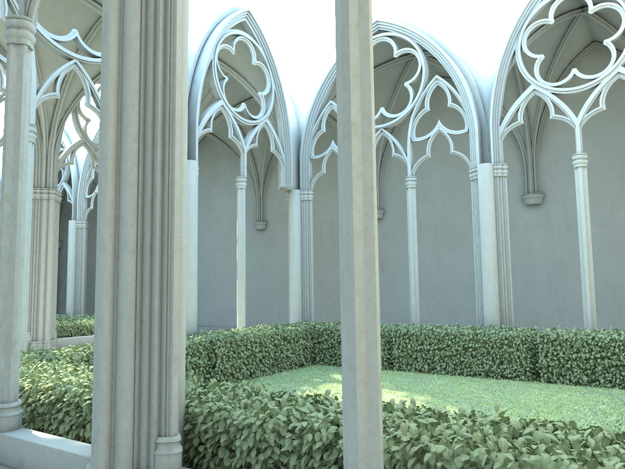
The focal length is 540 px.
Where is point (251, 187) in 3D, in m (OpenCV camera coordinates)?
(-2.21, -1.70, 19.74)

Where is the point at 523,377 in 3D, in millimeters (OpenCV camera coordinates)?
(3553, 2405, 9094)

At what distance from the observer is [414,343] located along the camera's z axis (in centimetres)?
1024

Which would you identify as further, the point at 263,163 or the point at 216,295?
the point at 216,295

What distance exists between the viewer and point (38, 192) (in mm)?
12465

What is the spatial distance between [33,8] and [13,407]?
3408 mm

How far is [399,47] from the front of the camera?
45.2 ft

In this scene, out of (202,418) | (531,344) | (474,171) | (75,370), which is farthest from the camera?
(474,171)

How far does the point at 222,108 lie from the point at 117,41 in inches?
304

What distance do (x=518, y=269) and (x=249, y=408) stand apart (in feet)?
39.5

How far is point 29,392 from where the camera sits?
4800 mm

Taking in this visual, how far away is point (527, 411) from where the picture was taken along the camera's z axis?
700cm

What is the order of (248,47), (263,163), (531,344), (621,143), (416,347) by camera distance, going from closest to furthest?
(531,344), (416,347), (248,47), (621,143), (263,163)

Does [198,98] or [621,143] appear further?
[621,143]

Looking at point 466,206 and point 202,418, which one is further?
point 466,206

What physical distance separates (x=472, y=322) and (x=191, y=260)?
8568 mm

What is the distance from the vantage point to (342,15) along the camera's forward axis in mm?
2758

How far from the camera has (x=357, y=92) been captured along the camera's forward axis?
271cm

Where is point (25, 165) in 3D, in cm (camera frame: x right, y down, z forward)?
(-248, -59, 468)

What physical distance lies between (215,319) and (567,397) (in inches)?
571

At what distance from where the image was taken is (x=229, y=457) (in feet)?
11.5

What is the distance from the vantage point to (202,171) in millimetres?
21195

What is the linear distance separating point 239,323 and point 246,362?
168 centimetres
